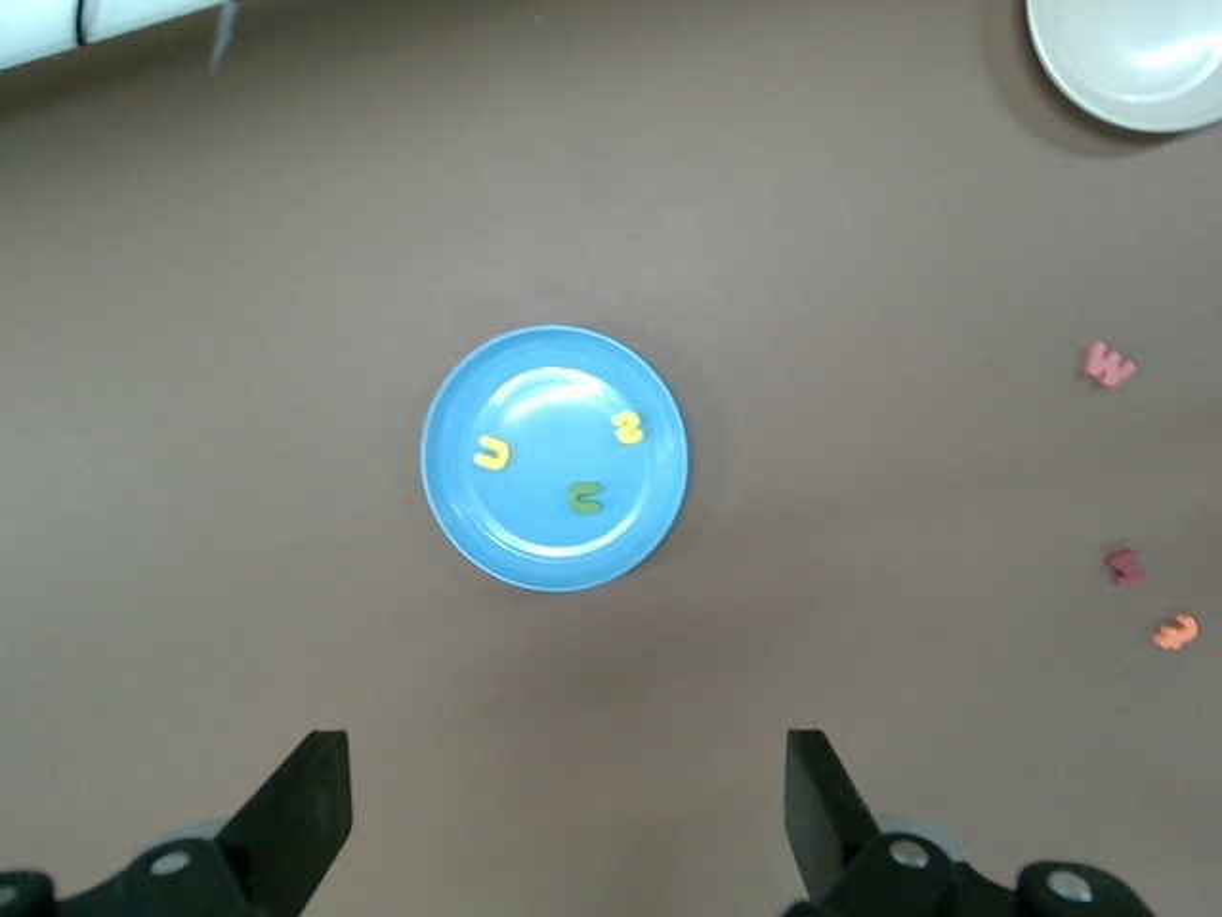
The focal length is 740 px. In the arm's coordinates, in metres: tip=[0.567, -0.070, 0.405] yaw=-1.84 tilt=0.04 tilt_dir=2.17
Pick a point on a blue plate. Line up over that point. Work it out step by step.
Blue plate: at (554, 444)
Spot straight below the gripper: (618, 485)
Error right in the picture ≈ -0.048 m
Error up in the picture ≈ 0.032 m
Picture right, in the arm's axes = (cos(yaw), sin(yaw)) = (cos(-1.84), sin(-1.84)) = (-0.266, -0.964)
Picture up, in the arm's axes = (-sin(yaw), cos(yaw)) = (0.964, -0.266)
Move = error right × picture right + error up × picture up = -0.048 × (-0.266, -0.964) + 0.032 × (0.964, -0.266) = (0.044, 0.038) m
Target = tip + move = (0.567, -0.070) + (0.044, 0.038) = (0.611, -0.032) m
Length of the move = √(0.044² + 0.038²) = 0.058 m
Lined up already (within 0.02 m)? 0.058 ≥ 0.02, so no
